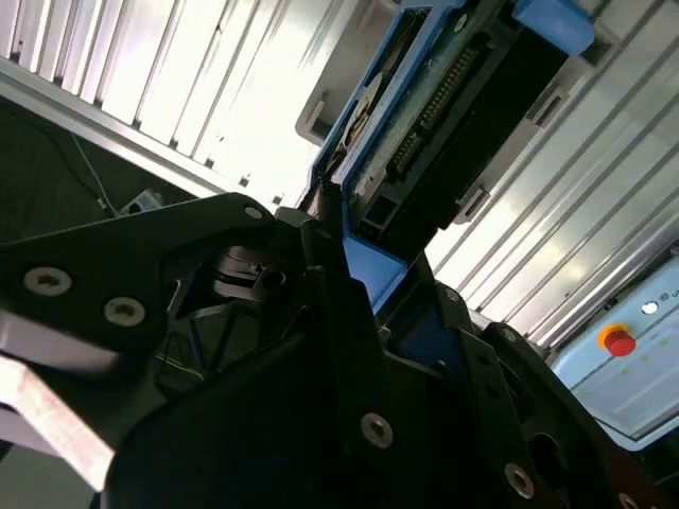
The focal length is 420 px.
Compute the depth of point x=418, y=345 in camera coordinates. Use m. 0.117 m
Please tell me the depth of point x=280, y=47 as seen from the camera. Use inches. 15.2 in
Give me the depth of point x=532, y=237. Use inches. 18.6 in
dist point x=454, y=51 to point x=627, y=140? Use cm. 40.6 cm
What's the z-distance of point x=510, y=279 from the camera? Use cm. 49.8 cm
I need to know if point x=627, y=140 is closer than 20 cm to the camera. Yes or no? no
